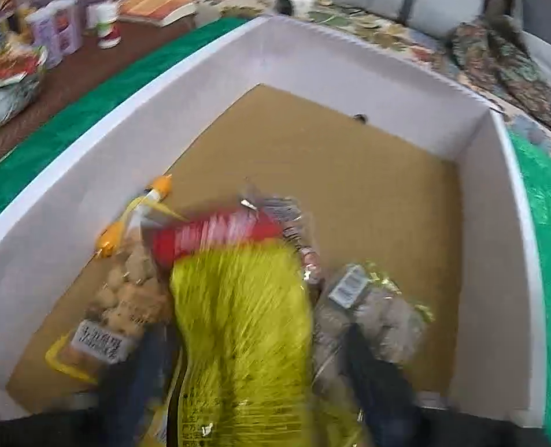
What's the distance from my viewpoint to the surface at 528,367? 15.6 cm.
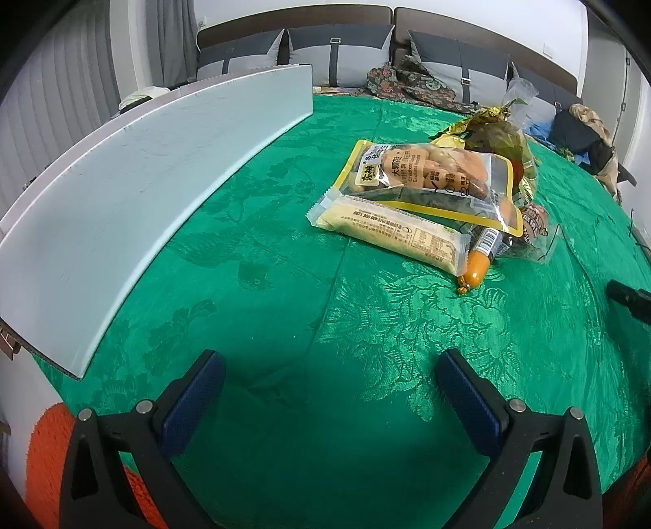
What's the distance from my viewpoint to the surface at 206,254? 15.9 cm.
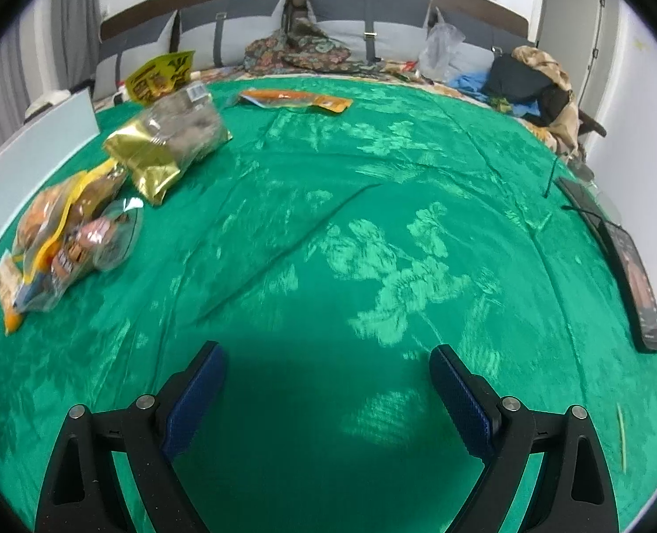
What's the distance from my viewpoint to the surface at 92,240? 12.3 cm.
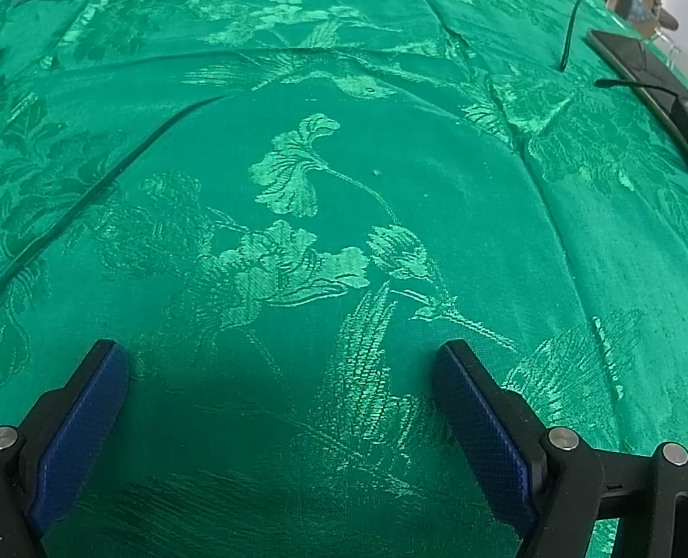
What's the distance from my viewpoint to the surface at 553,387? 12.3 cm.
